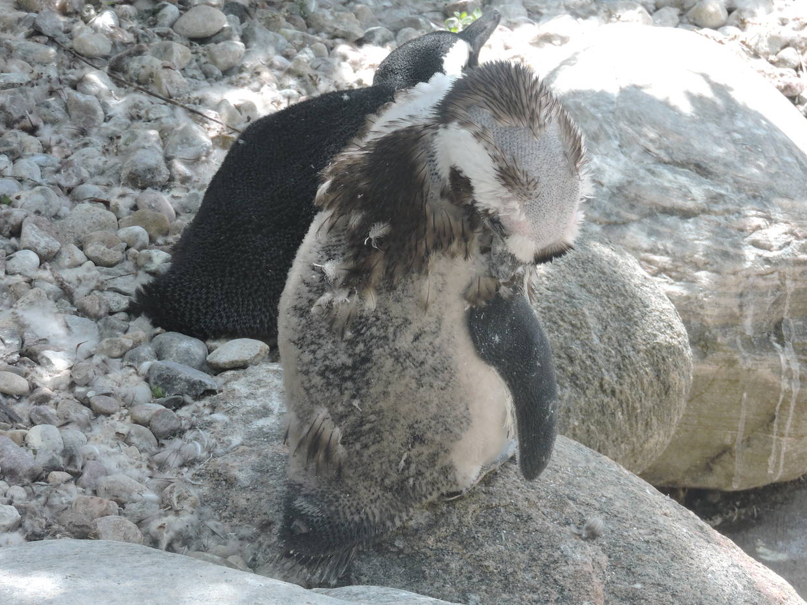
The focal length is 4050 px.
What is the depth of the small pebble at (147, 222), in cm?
416.0
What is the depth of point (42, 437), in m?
3.761
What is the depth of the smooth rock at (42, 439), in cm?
377.5
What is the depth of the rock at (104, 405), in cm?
383.0
